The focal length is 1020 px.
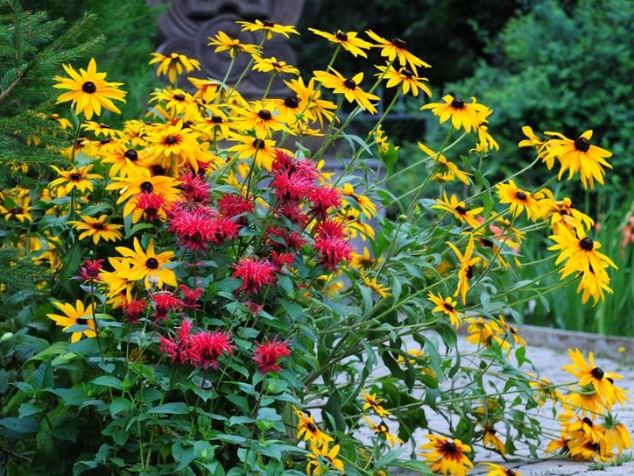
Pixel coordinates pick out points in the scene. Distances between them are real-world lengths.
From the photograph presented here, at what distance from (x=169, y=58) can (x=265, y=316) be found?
49.8 inches

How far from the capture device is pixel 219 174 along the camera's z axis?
9.87ft

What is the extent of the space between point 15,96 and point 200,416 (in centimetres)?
97

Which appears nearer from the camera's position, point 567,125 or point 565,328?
point 565,328

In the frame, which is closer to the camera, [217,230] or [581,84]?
[217,230]

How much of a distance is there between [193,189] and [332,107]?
21.9 inches

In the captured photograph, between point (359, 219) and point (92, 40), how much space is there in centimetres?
103

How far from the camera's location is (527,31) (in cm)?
1010

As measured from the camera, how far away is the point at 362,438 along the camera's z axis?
13.6 ft

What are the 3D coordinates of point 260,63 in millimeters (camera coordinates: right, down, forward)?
(-161, -499, 2939)

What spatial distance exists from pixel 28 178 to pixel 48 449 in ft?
2.63

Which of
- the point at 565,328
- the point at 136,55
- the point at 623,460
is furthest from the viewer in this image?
the point at 565,328

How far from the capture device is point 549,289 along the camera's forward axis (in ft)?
9.51

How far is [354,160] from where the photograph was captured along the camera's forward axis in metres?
3.14

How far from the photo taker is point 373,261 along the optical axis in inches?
132

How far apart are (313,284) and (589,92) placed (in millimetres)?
7156

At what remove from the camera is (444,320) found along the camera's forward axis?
9.84 feet

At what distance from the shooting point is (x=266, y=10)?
29.1 feet

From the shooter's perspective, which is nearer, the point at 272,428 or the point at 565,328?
the point at 272,428

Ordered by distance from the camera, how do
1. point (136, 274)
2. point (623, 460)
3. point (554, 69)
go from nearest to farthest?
point (136, 274), point (623, 460), point (554, 69)

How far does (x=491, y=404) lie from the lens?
3.53 meters

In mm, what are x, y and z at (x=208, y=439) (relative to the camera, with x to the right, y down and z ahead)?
(-261, 487, 2482)

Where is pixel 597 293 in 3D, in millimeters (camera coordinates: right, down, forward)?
(779, 153, 2825)
